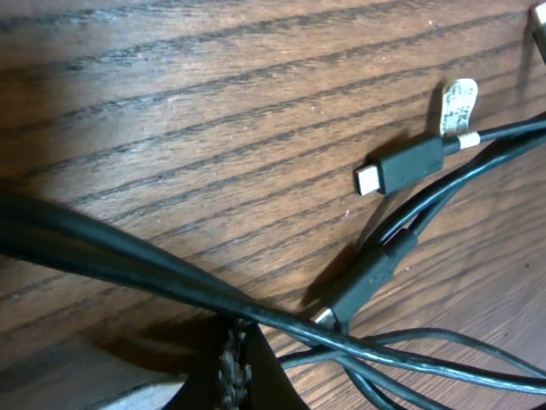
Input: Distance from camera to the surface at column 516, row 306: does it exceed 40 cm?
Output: no
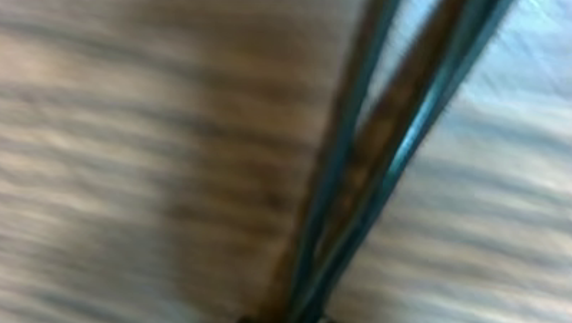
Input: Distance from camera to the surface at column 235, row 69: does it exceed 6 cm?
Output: yes
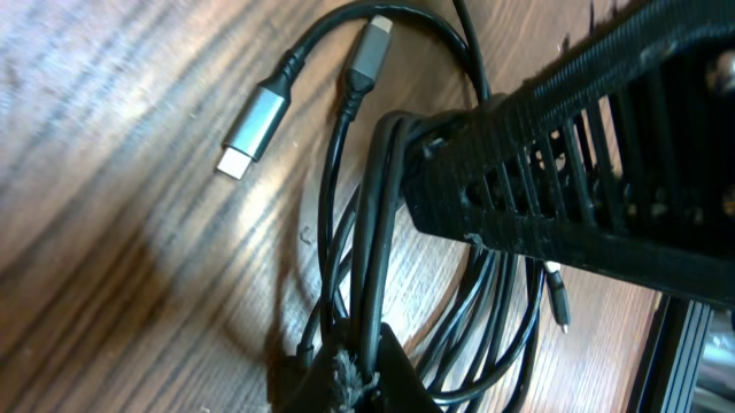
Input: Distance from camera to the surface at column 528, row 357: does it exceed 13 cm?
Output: yes
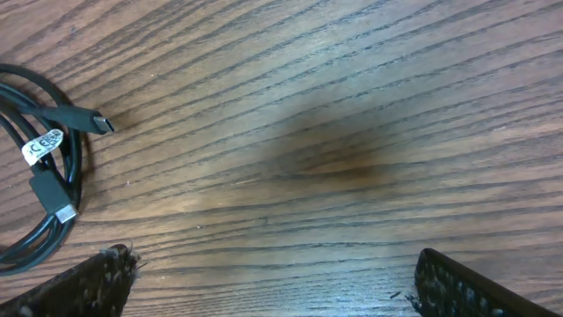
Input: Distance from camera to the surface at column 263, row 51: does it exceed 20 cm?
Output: no
